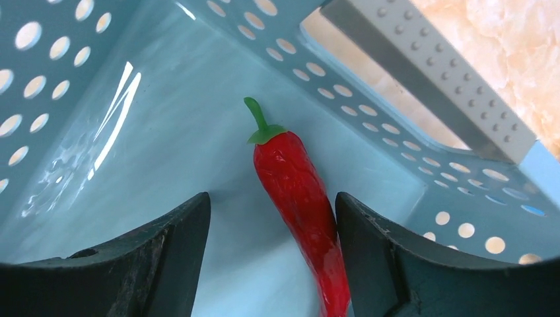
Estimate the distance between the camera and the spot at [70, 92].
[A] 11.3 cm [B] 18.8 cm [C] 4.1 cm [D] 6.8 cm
[A] 11.3 cm
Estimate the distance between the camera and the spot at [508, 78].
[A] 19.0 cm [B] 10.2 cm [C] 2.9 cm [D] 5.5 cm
[A] 19.0 cm
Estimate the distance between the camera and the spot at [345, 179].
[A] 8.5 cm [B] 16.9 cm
[B] 16.9 cm
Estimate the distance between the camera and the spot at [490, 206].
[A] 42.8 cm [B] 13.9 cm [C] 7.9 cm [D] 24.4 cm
[B] 13.9 cm
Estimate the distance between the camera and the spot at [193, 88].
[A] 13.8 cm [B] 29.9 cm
[A] 13.8 cm
